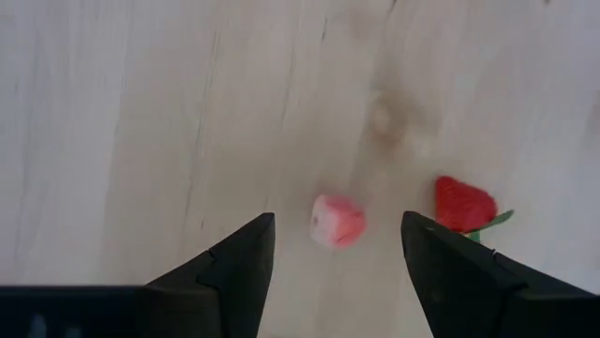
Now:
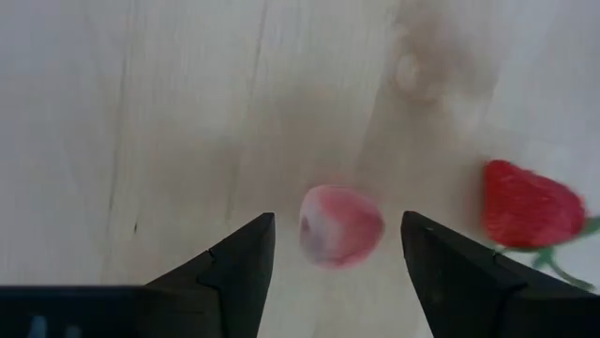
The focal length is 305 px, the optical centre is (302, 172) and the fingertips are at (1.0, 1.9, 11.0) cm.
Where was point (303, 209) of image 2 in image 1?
[314, 211]
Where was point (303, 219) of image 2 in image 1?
[314, 217]
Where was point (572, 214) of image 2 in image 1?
[489, 210]
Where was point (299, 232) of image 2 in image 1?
[311, 226]
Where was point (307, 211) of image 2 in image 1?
[317, 212]
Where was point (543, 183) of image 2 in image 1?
[471, 191]
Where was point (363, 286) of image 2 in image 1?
[355, 261]
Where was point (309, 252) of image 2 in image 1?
[317, 238]
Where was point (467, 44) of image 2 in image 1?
[421, 100]
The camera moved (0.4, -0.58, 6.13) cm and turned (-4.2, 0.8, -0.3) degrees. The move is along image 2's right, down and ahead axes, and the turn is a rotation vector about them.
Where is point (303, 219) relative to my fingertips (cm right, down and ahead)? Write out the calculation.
Match in image 1: (314, 217)
Lens distortion: small
Without the rotation = (314, 217) rotated by (4.2, -0.8, 0.3) degrees = (309, 194)
Shift in y = 194 - 219 = -25 px
Pixels from centre = 194 - 172 = 22 px
Depth = (focal length * move down - pixels from centre * move ahead) / shift = (305 * (-0.58) - 22 * 6.13) / (-25) = (-176.9 - 134.86) / (-25) = -311.76 / (-25) = 12.5 cm
Right of the camera = (x - centre x) * depth / focal length = (303 - 302) * 12.5 / 305 = 0.0 cm
Down from the camera = (y - centre y) * depth / focal length = (219 - 172) * 12.5 / 305 = 1.9 cm
Offset = (right, down, depth) - fingertips = (0.0, 1.9, 12.5) - (1.0, 1.9, 11.0) = (-1.0, 0.0, 1.5) cm
Between the fingers? maybe
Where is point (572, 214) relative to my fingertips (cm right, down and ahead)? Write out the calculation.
Match in image 1: (489, 210)
Lens distortion: small
Without the rotation = (489, 210) rotated by (4.2, -0.8, 0.3) degrees = (482, 188)
Shift in x = 482 - 572 = -90 px
Pixels from centre = 482 - 302 = 180 px
Depth = (focal length * move right - pixels from centre * move ahead) / shift = (305 * 0.4 - 180 * 6.13) / (-90) = (122 - 1103.4) / (-90) = -981.4 / (-90) = 10.9 cm
Right of the camera: about 9.8 cm
Down from the camera: about 1.5 cm
Offset = (right, down, depth) - fingertips = (9.8, 1.5, 10.9) - (1.0, 1.9, 11.0) = (8.8, -0.4, -0.1) cm
Between the fingers? no
